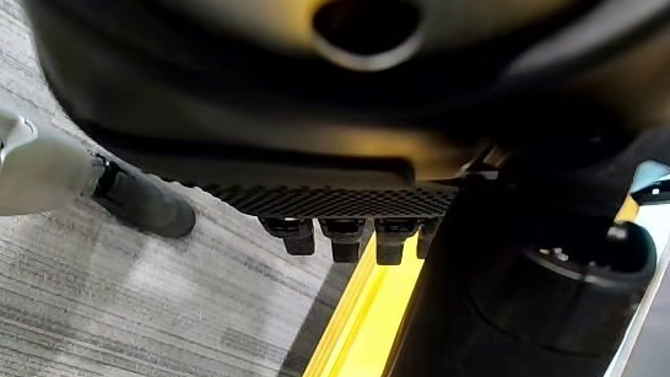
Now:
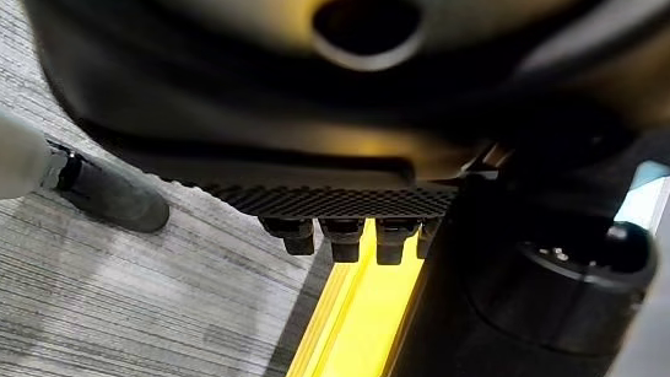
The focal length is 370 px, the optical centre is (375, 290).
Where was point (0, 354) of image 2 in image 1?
[29, 347]
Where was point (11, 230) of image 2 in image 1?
[46, 231]
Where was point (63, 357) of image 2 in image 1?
[87, 353]
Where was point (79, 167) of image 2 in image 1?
[114, 176]
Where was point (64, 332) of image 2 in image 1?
[90, 329]
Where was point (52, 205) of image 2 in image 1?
[86, 209]
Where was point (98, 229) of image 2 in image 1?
[128, 233]
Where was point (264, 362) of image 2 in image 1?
[277, 366]
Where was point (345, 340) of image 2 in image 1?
[358, 351]
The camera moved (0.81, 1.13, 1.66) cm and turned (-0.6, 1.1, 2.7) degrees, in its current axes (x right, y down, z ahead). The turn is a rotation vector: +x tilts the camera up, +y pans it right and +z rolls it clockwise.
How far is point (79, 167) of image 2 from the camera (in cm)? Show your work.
Same point in image 1: (114, 176)
Lens distortion: small
Without the rotation = (114, 176) rotated by (0.6, -1.1, -2.7) degrees = (97, 183)
Shift in x = 97 - 79 = 18 px
Pixels from centre = 97 - 375 = -278 px
Depth = (focal length * move right - pixels from centre * move ahead) / shift = (370 * 0.81 - (-278) * 1.66) / 18 = (299.7 - (-461.48)) / 18 = 761.18 / 18 = 42.3 cm
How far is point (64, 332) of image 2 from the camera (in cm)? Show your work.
Same point in image 1: (90, 329)
Lens distortion: small
Without the rotation = (90, 329) rotated by (0.6, -1.1, -2.7) degrees = (81, 339)
Shift in x = 81 - 64 = 17 px
Pixels from centre = 81 - 375 = -294 px
Depth = (focal length * move right - pixels from centre * move ahead) / shift = (370 * 0.81 - (-294) * 1.66) / 17 = (299.7 - (-488.04)) / 17 = 787.74 / 17 = 46.3 cm
